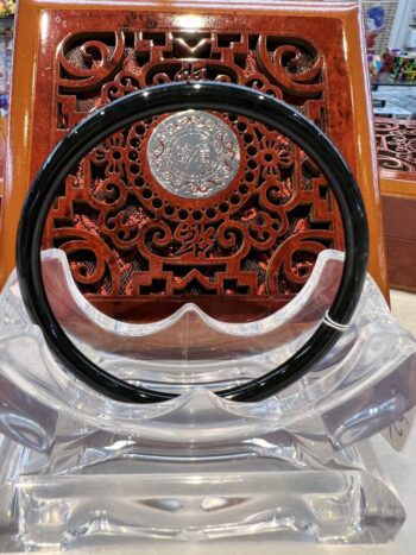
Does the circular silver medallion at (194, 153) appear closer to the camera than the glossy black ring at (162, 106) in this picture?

No.

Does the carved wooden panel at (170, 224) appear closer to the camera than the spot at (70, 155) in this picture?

No.

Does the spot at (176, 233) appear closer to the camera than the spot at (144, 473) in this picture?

No.

